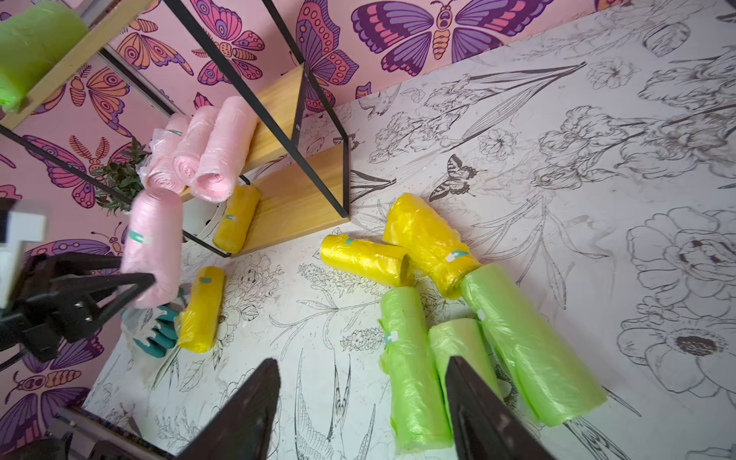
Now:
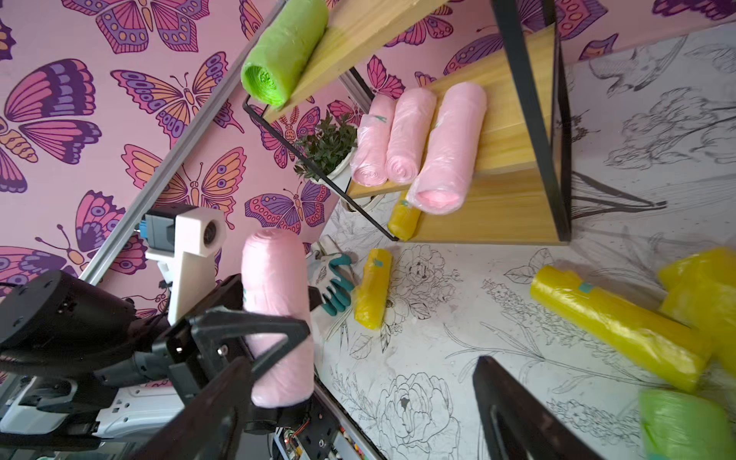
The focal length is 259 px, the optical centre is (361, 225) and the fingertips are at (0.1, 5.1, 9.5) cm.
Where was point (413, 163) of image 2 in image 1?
[197, 162]
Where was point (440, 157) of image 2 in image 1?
[209, 150]
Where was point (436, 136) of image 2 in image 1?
[210, 136]
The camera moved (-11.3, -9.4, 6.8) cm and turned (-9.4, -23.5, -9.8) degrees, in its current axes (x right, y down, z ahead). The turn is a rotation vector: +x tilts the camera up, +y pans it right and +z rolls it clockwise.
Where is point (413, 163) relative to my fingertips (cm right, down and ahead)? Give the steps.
Same point in image 1: (197, 162)
Lens distortion: small
Corrected for the turn = (197, 162) rotated by (9.4, 23.5, 9.8) degrees = (330, 111)
Disparity in x = 330 - 413 = -83 px
Pixels from centre = 330 - 361 = -31 px
Depth = (focal length × move right - pixels from centre × move ahead) / disparity = (259 × (-11.3) - (-31) × 6.8) / (-83) = (-2926.7 - (-210.8)) / (-83) = -2715.9 / (-83) = 32.7 cm
Right of the camera ≈ 6.6 cm
Down from the camera ≈ -7.3 cm
Offset = (right, down, depth) - fingertips = (6.6, -7.3, 32.7) - (0.1, 5.1, 9.5) = (6.5, -12.4, 23.2) cm
Between the fingers? no
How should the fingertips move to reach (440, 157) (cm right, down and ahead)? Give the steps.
Same point in image 1: (209, 150)
Lens distortion: small
Corrected for the turn = (209, 150) rotated by (9.4, 23.5, 9.8) degrees = (341, 99)
Disparity in x = 341 - 440 = -99 px
Pixels from centre = 341 - 361 = -20 px
Depth = (focal length × move right - pixels from centre × move ahead) / disparity = (259 × (-11.3) - (-20) × 6.8) / (-99) = (-2926.7 - (-136)) / (-99) = -2790.7 / (-99) = 28.2 cm
Right of the camera ≈ 8.6 cm
Down from the camera ≈ -6.9 cm
Offset = (right, down, depth) - fingertips = (8.6, -6.9, 28.2) - (0.1, 5.1, 9.5) = (8.5, -12.0, 18.7) cm
Between the fingers? no
